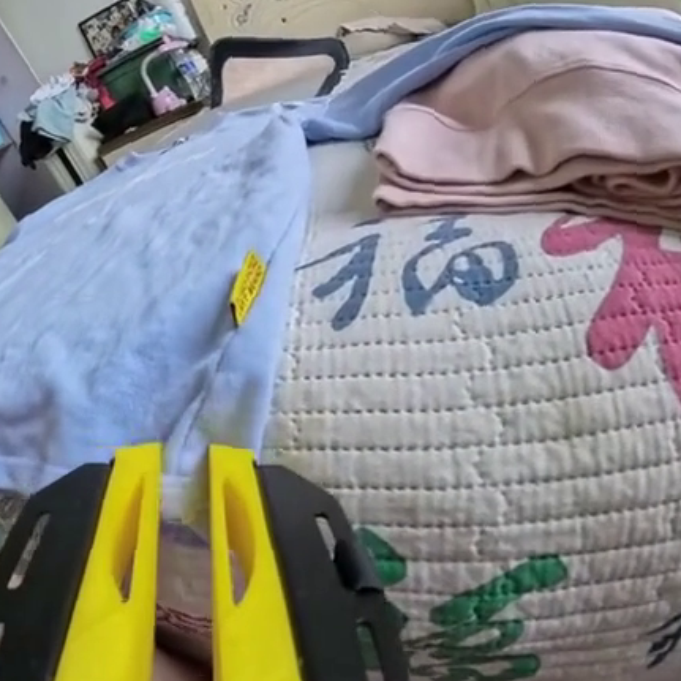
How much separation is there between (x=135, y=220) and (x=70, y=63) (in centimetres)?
251.7

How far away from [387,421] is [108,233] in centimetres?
30.5

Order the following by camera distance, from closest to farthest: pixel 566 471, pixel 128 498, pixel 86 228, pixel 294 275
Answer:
pixel 128 498 < pixel 566 471 < pixel 294 275 < pixel 86 228

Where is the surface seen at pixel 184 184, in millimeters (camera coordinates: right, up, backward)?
(-136, 153, -399)

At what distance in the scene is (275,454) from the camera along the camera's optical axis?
16.9cm

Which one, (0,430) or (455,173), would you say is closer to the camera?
(0,430)

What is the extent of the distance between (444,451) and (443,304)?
6.1 cm

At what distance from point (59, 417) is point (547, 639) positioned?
235 mm

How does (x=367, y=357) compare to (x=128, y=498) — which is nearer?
(x=128, y=498)

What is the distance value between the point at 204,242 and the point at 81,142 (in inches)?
83.88

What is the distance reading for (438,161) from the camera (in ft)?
0.925

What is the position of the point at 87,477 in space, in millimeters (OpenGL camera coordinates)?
(-56, -30, -85)

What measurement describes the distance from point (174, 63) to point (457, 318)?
7.071ft

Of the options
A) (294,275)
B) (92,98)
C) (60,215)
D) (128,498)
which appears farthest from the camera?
(92,98)

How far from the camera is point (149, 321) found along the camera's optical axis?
0.197 m

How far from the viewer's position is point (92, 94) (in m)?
1.817

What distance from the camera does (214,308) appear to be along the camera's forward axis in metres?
0.195

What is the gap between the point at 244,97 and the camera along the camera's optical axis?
1422mm

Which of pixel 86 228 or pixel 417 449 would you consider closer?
pixel 417 449

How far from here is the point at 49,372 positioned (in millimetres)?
188

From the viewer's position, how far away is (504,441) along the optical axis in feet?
0.523

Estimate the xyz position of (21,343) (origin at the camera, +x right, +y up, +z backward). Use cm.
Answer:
(-19.0, 0.7, -22.4)

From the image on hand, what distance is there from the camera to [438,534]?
155 mm
